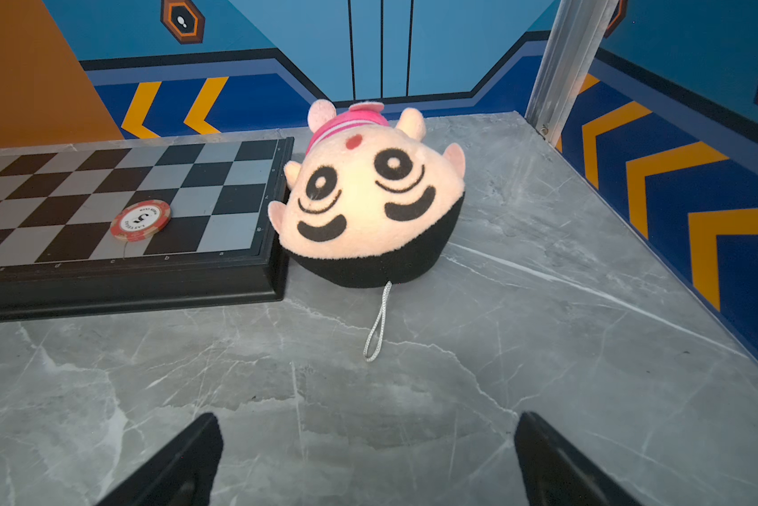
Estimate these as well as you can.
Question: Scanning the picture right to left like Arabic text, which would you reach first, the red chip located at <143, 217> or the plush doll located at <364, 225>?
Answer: the plush doll

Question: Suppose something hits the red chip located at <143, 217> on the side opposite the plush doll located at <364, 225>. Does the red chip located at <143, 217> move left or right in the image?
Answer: right

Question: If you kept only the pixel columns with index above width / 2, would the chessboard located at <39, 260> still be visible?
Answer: no

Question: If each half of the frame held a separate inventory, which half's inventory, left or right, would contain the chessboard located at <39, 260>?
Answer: left

